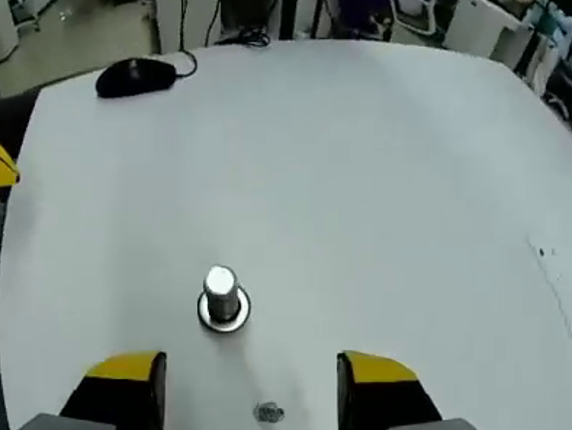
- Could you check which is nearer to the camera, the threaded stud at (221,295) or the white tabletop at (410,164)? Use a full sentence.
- When the threaded stud at (221,295) and the white tabletop at (410,164) are compared by distance to the camera, the closer is the threaded stud.
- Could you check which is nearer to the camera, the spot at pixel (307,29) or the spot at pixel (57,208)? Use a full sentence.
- When the spot at pixel (307,29) and the spot at pixel (57,208) are compared by distance to the camera, the closer is the spot at pixel (57,208).
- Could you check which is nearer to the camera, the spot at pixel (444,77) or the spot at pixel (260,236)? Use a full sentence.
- When the spot at pixel (444,77) and the spot at pixel (260,236) are compared by distance to the camera, the closer is the spot at pixel (260,236).
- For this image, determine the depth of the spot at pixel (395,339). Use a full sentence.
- The depth of the spot at pixel (395,339) is 21.8 cm.
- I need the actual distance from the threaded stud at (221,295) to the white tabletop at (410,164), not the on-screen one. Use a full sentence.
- The vector from the threaded stud at (221,295) to the white tabletop at (410,164) has a length of 26.9 cm.
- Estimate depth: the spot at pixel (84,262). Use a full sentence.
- Looking through the camera, the spot at pixel (84,262) is about 21.2 cm away.
